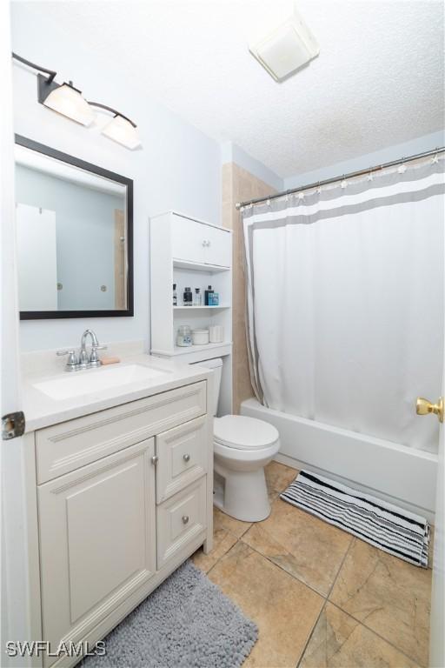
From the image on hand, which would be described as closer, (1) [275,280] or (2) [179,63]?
(2) [179,63]

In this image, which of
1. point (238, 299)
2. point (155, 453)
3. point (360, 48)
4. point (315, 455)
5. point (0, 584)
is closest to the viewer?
point (0, 584)

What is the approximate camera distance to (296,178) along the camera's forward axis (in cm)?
271

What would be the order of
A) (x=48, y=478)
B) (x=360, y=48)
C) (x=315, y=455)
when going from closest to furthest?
(x=48, y=478), (x=360, y=48), (x=315, y=455)

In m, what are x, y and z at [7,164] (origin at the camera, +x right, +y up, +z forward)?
(-0.41, 0.32, 0.54)

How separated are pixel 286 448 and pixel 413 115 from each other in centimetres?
240

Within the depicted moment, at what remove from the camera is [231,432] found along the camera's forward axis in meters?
1.60

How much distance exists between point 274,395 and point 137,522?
1.39m

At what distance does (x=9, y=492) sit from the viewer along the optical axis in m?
0.62

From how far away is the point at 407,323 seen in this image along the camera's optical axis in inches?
64.4

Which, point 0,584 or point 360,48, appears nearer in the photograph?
point 0,584

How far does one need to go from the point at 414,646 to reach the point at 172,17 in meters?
2.62

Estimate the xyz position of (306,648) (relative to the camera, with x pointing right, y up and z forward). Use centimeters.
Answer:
(29, -109, 98)

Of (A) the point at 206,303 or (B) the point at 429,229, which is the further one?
(A) the point at 206,303

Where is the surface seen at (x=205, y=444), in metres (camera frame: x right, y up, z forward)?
(-0.08, -0.50, 1.28)

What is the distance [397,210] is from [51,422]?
77.1 inches

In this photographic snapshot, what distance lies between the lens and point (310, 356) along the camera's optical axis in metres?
2.01

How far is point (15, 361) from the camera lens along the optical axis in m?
0.58

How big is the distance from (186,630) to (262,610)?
0.98ft

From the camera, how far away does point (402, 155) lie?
2.14 metres

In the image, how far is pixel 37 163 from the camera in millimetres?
1226

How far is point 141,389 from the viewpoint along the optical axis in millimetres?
986

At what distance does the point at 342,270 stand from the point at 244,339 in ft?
3.04
